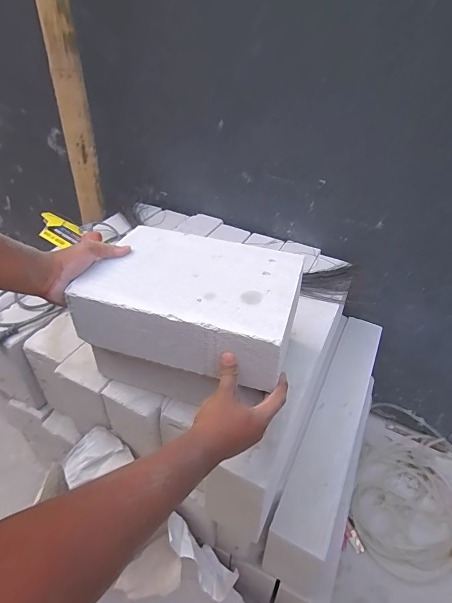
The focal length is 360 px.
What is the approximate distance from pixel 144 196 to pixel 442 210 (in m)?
0.877

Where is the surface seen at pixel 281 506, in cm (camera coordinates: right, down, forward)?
(10.2, 36.2, 68.1)

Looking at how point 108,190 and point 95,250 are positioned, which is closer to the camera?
point 95,250

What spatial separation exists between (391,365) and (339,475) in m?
0.479

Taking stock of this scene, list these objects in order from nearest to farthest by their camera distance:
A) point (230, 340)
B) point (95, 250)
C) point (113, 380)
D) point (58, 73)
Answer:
point (230, 340), point (95, 250), point (113, 380), point (58, 73)

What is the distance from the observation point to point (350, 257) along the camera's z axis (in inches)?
36.20

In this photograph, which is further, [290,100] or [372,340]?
[372,340]

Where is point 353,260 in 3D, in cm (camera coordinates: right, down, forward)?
(34.2, -11.2, 91.8)

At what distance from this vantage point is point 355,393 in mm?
831

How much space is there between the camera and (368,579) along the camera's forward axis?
922mm

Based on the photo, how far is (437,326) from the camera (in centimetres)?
90.2

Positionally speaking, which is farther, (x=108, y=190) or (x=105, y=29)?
(x=108, y=190)

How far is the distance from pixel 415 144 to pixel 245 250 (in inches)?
15.78

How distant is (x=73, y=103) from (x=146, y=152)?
246 mm

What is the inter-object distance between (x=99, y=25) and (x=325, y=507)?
129.5 centimetres

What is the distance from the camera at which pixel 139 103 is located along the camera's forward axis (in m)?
1.028

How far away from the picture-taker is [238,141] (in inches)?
34.88

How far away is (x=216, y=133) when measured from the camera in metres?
0.919

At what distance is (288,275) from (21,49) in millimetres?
1120

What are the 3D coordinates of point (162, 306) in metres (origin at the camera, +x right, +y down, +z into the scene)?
(-0.080, 0.003, 0.476)

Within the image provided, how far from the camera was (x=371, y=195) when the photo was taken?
2.570 feet

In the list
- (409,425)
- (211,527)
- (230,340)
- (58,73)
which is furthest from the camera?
(409,425)

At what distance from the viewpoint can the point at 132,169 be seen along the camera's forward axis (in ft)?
3.752
